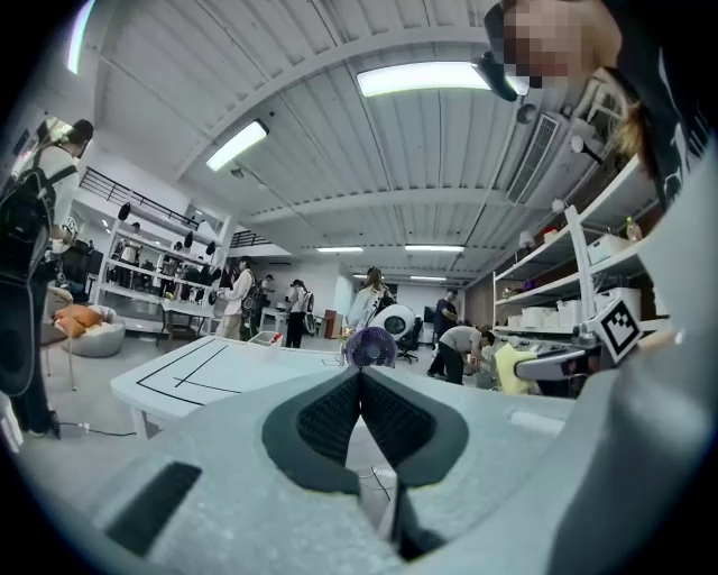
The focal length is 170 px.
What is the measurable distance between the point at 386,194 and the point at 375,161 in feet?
1.93

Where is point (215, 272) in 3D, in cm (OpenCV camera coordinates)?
(-259.4, -19.3, 252.5)

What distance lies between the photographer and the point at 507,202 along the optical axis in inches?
72.52

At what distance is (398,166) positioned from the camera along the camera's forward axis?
1989mm

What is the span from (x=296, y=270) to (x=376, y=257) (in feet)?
8.84

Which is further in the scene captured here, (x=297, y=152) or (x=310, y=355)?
(x=297, y=152)

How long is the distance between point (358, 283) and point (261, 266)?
3.71 m

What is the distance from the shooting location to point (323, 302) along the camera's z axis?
5.02m

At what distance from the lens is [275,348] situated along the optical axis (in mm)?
580

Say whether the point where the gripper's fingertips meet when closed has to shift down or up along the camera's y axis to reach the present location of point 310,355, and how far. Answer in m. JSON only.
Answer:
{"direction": "down", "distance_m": 0.286}

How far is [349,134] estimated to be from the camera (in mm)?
1583

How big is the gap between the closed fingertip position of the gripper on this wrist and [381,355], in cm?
41.6

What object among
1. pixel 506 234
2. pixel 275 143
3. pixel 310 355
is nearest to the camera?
pixel 310 355

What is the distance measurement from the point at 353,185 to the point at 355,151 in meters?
0.66

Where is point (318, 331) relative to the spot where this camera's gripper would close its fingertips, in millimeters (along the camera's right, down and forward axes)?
(-1420, 1611, 5445)

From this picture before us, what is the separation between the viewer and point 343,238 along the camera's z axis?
14.418 ft

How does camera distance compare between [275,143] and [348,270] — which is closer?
[275,143]

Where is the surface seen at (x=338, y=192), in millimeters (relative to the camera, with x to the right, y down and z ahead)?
(-361, -1536, 2666)

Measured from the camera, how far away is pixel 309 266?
544.5cm

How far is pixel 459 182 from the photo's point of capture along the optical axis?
200.9 centimetres

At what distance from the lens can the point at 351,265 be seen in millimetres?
5669

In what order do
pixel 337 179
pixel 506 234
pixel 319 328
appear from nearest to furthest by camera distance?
pixel 337 179, pixel 506 234, pixel 319 328

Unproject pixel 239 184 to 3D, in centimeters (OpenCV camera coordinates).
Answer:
(-222.0, -182.1, 248.9)

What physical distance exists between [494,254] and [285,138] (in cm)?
506.1

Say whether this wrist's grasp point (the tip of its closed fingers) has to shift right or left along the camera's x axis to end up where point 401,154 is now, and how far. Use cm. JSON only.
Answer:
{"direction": "right", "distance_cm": 50.8}

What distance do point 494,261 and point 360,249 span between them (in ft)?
12.03

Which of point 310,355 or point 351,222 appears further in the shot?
point 351,222
